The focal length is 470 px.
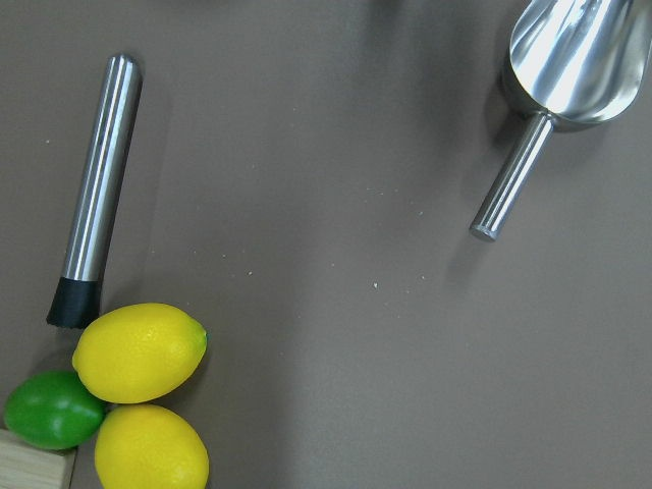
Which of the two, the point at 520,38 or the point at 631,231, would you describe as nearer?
the point at 520,38

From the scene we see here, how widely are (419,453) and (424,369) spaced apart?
65mm

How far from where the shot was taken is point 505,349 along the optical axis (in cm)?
36.2

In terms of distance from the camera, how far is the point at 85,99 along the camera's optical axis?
369mm

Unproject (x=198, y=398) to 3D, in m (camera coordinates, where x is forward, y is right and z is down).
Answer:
(0.366, -0.100, 0.121)

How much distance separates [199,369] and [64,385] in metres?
0.09

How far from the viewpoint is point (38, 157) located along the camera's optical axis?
0.37m

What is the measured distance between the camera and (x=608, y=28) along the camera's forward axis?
337 millimetres

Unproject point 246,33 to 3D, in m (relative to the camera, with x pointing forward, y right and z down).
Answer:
(0.367, -0.063, -0.164)

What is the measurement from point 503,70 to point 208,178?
23.4 cm

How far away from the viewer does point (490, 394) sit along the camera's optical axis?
0.36 meters

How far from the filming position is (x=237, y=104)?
36.7cm

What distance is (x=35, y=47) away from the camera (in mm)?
370

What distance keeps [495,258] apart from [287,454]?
0.22 metres

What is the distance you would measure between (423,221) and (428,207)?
1.2cm

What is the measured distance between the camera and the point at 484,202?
0.32 metres

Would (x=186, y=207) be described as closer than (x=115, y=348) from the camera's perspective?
No

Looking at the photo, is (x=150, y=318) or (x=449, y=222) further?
(x=449, y=222)

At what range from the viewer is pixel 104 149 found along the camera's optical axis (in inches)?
13.78

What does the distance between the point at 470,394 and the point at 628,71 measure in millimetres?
260

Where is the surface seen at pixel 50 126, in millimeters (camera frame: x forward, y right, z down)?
(369, -218, -91)
